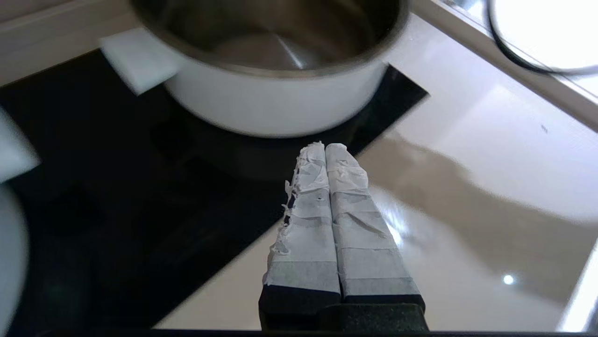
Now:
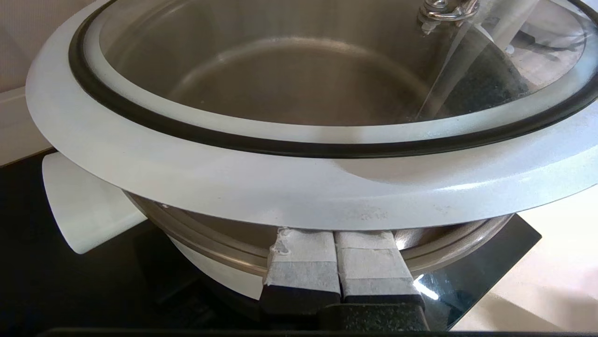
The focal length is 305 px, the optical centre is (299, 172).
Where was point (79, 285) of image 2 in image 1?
[118, 146]
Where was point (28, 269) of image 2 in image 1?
[77, 139]
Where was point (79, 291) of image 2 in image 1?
[119, 149]
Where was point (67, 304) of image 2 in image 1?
[113, 157]
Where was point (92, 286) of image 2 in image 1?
[128, 146]
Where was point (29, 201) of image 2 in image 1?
[60, 99]
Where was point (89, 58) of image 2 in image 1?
out of view
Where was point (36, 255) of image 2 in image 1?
[80, 132]
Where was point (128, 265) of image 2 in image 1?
[152, 132]
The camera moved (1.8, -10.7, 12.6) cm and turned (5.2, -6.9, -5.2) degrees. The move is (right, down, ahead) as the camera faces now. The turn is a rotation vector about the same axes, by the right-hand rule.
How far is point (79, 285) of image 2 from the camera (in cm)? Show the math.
Same point in image 1: (118, 146)
Lens distortion: small
With the camera's turn undone = (118, 146) rotated by (-5.2, 6.9, 5.2) degrees = (167, 161)
Parallax in y = 161 − 285 = -124 px
Pixels from centre = 161 − 172 = -11 px
Depth = (focal length × move down − pixels from centre × move ahead) / parallax = (305 × (-10.7) − (-11) × 12.6) / (-124) = (-3263.5 − (-138.6)) / (-124) = -3124.9 / (-124) = 25.2 cm
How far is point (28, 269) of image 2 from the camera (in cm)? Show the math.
Same point in image 1: (77, 139)
Lens distortion: small
With the camera's turn undone = (77, 139) rotated by (-5.2, 6.9, 5.2) degrees = (133, 151)
Parallax in y = 151 − 269 = -118 px
Pixels from centre = 151 − 172 = -21 px
Depth = (focal length × move down − pixels from centre × move ahead) / parallax = (305 × (-10.7) − (-21) × 12.6) / (-118) = (-3263.5 − (-264.6)) / (-118) = -2998.9 / (-118) = 25.4 cm
